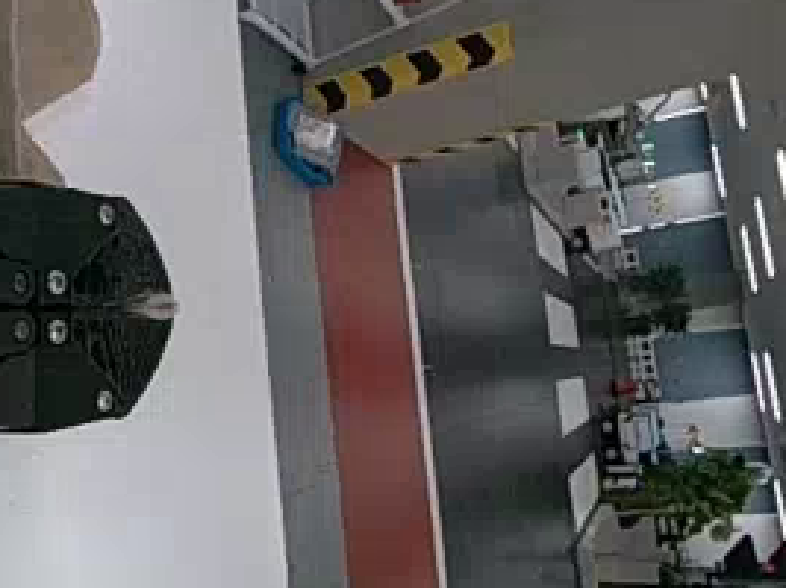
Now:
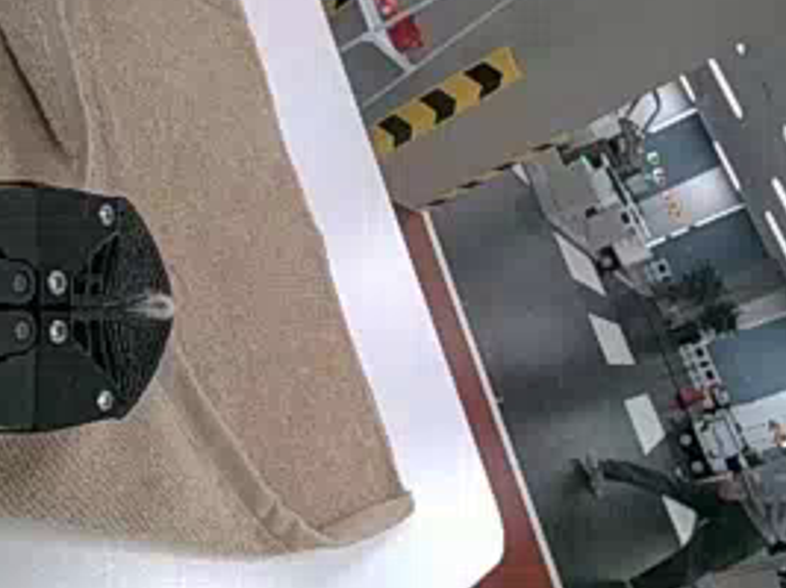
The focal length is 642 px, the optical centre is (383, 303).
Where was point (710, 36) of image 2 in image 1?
[714, 62]
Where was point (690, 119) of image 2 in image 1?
[697, 115]
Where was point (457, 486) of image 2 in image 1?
[237, 556]
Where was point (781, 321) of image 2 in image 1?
[727, 333]
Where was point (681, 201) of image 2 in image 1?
[666, 196]
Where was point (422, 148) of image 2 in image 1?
[399, 107]
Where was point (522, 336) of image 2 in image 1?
[468, 305]
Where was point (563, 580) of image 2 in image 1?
[445, 541]
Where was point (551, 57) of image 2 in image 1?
[548, 45]
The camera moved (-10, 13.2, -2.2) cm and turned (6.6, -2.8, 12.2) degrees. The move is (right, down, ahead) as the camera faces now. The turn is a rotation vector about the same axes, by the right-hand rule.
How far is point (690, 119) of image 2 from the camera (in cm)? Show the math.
In image 1: (697, 115)
Lens distortion: small
Without the rotation = (697, 115) rotated by (-6.6, 2.8, -12.2) degrees = (686, 125)
Parallax in y = 125 - 119 = 6 px, too small to triangulate
Depth by eye ~ 1063.0 cm
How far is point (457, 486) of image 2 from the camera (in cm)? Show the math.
In image 1: (237, 556)
Lens distortion: small
Without the rotation = (237, 556) rotated by (-6.6, 2.8, -12.2) degrees = (329, 667)
Parallax in y = 667 - 486 = 181 px
Pixels from centre = 667 - 303 = 364 px
Depth = (focal length * move down - pixels from centre * move ahead) / parallax = (642 * 13.2 - 364 * (-2.2)) / 181 = (8474.4 - (-800.8)) / 181 = 9275.2 / 181 = 51.2 cm
